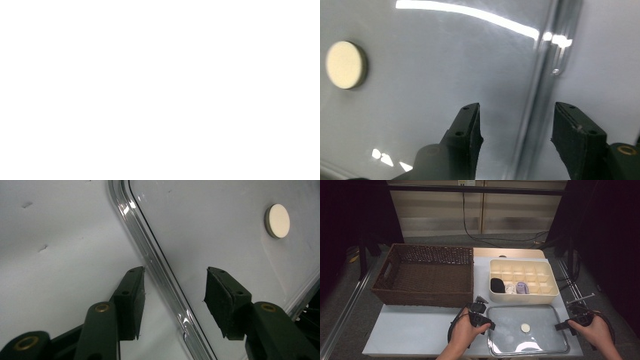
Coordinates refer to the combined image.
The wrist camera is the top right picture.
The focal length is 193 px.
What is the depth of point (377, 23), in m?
0.14
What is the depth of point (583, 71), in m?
0.10
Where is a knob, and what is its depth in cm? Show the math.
Position in the image: (345, 65)
Edges: (347, 41), (347, 89)
Span in pixels = 89 − 41 = 48 px
Real span ≈ 3.5 cm
Distance from the camera = focal length × real span / span in pixels = 193 × 3.5 / 48 = 14.1 cm
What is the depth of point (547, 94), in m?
0.11
